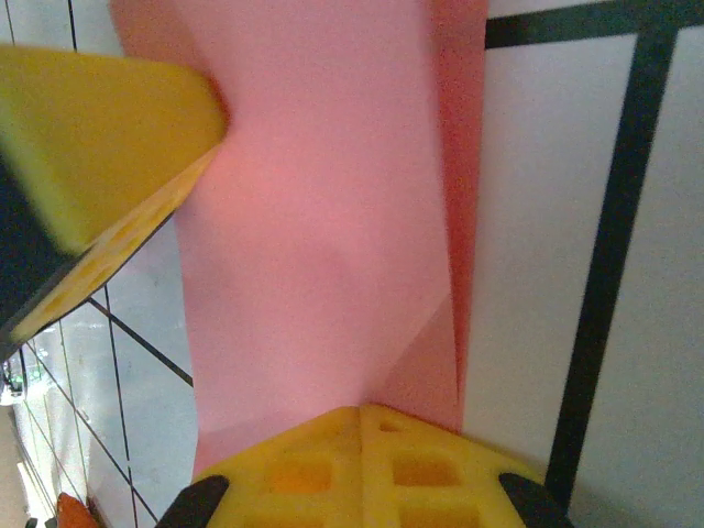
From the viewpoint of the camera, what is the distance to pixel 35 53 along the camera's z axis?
6.6 cm

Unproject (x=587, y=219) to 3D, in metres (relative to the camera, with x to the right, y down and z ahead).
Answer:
(0.029, -0.006, 0.054)

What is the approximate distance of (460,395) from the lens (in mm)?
72

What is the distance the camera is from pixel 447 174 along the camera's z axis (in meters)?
0.065

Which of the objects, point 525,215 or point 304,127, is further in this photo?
point 304,127

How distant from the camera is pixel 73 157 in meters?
0.068

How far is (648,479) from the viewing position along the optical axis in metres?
0.055

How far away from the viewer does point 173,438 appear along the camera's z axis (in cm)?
17.2

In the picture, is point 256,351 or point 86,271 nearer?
point 86,271

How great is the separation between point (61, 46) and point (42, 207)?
145 mm

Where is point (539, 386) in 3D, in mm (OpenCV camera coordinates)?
(27, 17, 62)

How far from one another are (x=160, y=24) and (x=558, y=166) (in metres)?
0.108

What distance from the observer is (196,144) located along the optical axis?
0.087 m

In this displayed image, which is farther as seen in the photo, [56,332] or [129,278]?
[56,332]

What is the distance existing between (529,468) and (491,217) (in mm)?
39

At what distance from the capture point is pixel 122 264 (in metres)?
0.120

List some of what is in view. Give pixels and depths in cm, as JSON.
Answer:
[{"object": "sheet", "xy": [320, 220], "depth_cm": 8.7}]

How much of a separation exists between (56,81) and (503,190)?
0.230 ft
